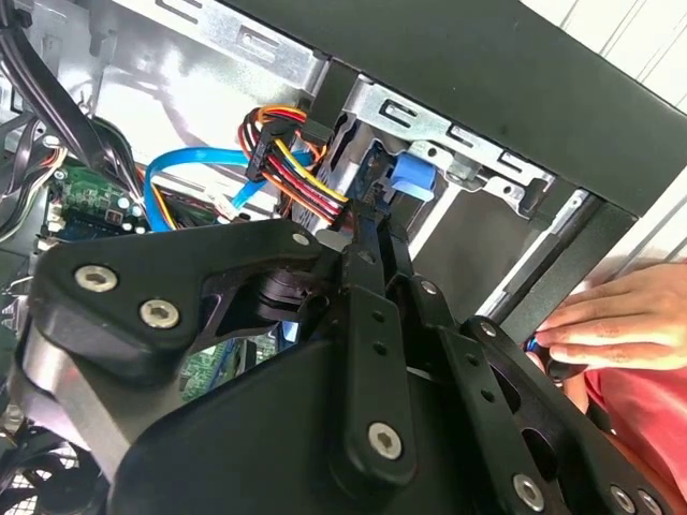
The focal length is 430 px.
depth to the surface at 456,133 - 0.141 m
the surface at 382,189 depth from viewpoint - 0.167 m
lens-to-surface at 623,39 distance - 0.294 m
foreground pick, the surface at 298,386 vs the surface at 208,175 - the surface at 298,386
